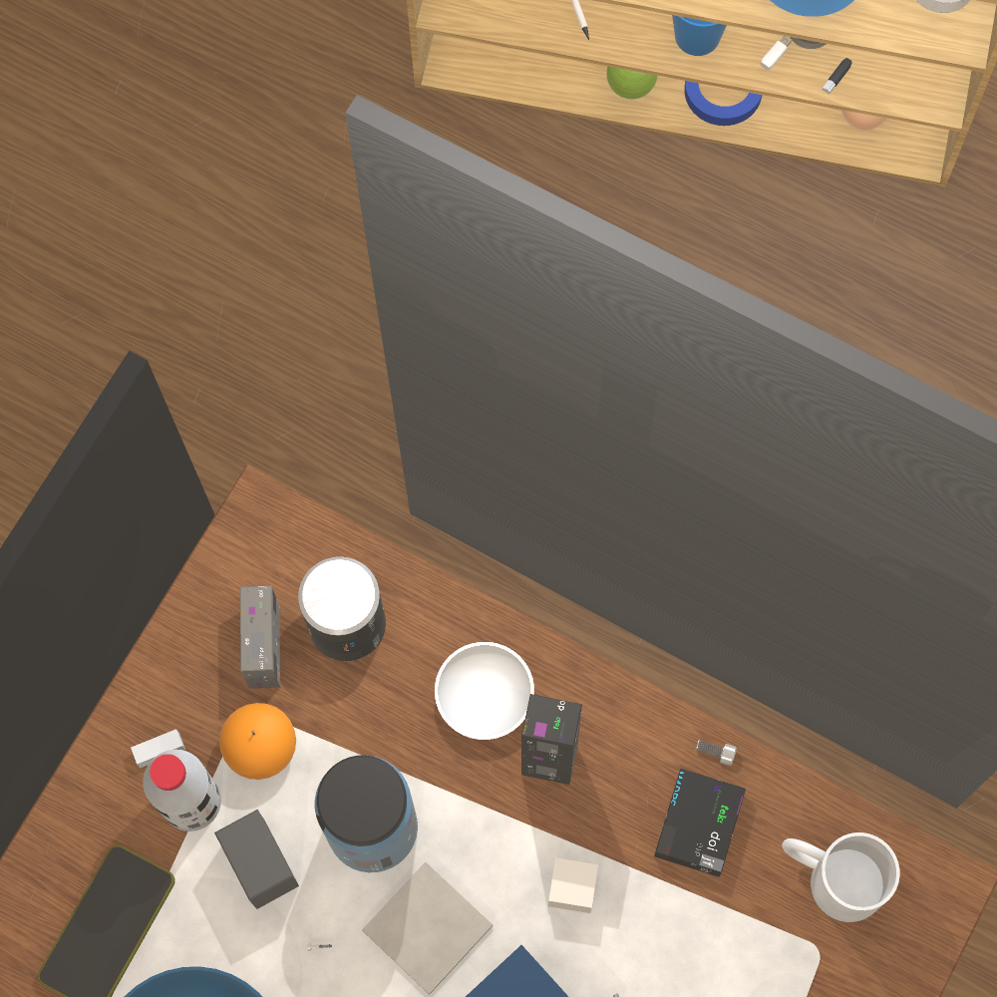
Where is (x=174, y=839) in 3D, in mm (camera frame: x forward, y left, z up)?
(2124, 301, -317)

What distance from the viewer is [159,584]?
2519 mm

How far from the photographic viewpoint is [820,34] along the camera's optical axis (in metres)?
2.980

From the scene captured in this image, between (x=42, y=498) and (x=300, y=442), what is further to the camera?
(x=300, y=442)

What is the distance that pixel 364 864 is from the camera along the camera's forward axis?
2.059 meters

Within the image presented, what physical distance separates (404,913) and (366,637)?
10.03 inches

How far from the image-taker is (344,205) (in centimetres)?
329.5

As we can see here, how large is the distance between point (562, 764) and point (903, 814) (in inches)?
43.33

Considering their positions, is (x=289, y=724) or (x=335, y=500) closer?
(x=289, y=724)

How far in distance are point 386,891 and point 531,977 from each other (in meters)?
0.160

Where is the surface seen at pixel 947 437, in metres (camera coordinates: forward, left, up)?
(1.953, -0.384, 0.052)

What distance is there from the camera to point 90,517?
7.198 ft

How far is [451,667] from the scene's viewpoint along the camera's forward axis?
7.061 feet

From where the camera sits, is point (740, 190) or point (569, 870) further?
point (740, 190)

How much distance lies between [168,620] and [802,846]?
63.5 centimetres

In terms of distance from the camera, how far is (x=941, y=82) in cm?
314.6

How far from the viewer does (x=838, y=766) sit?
9.980 feet
